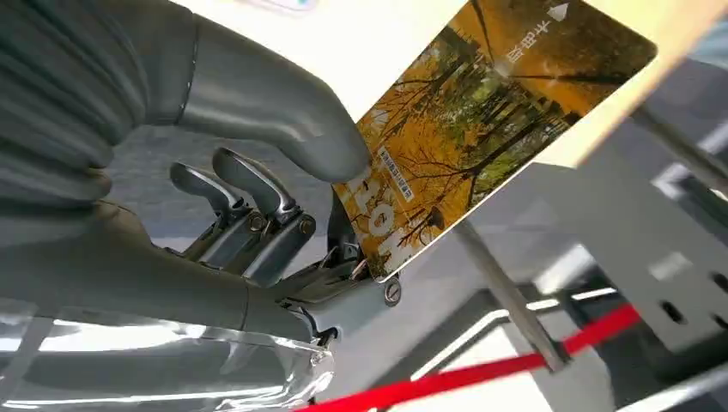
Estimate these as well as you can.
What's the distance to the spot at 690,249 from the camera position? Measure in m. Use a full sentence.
Seen from the camera, the spot at 690,249 lies at a depth of 0.725m.

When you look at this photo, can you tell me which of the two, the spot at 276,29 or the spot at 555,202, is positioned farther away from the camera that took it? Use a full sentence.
Between the spot at 555,202 and the spot at 276,29, the one that lies farther from the camera is the spot at 555,202.

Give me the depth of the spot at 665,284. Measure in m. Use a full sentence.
The estimated depth of the spot at 665,284 from the camera is 0.737m.

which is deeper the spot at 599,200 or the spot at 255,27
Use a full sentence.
Of the spot at 599,200 and the spot at 255,27, the more remote from the camera is the spot at 599,200.

